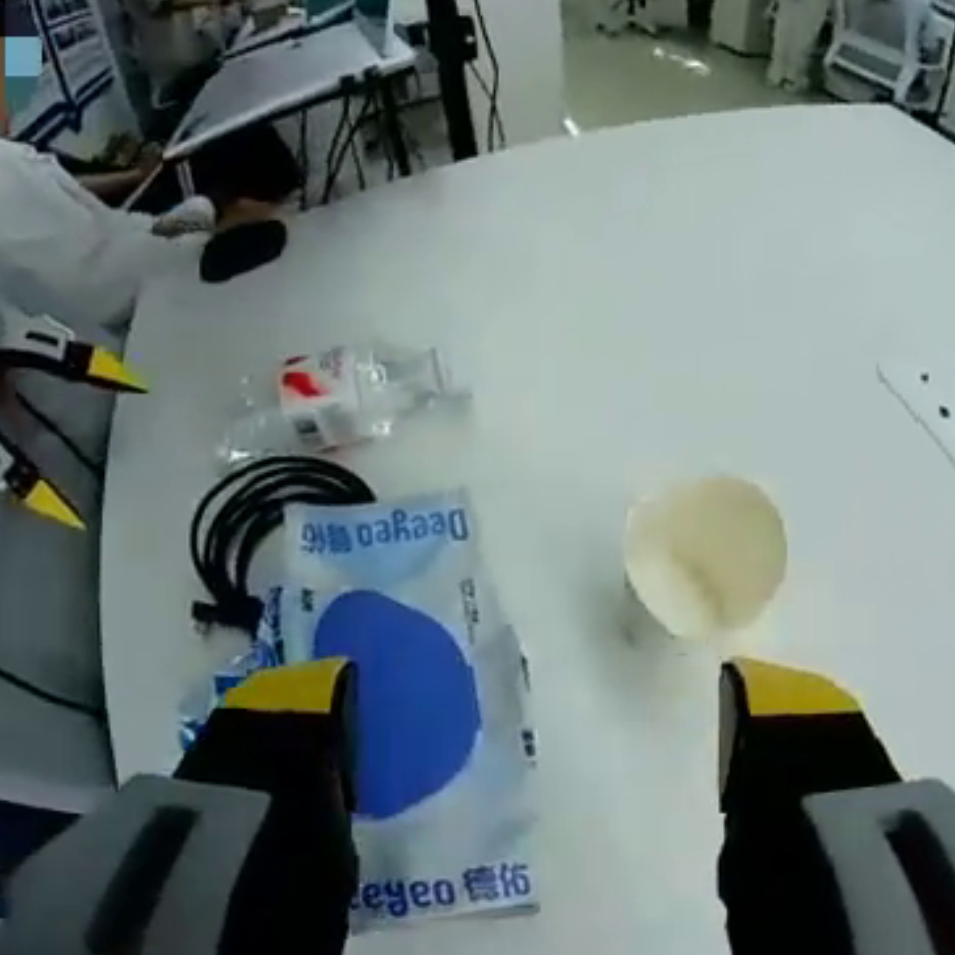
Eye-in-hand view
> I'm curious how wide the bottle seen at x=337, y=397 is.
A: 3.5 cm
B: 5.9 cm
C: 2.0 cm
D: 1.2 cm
B: 5.9 cm
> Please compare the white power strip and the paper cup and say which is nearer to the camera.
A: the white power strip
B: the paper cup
B: the paper cup
